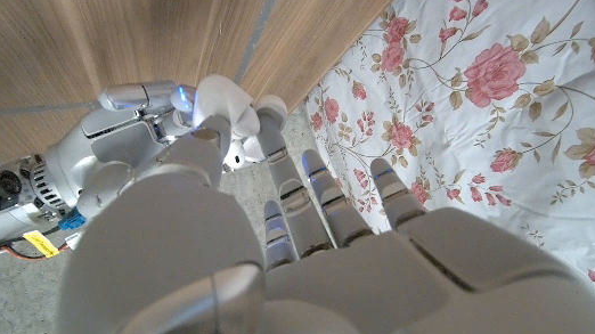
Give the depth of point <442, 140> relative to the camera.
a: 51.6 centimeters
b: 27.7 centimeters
a

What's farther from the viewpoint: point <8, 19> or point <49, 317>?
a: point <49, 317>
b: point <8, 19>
a

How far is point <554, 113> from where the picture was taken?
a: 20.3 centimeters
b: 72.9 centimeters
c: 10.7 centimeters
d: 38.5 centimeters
d

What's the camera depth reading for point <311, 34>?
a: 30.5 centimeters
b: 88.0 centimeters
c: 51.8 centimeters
c

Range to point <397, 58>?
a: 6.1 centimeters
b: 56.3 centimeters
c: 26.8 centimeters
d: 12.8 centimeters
b

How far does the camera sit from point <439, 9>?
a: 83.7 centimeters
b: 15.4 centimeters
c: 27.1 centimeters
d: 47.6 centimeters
d

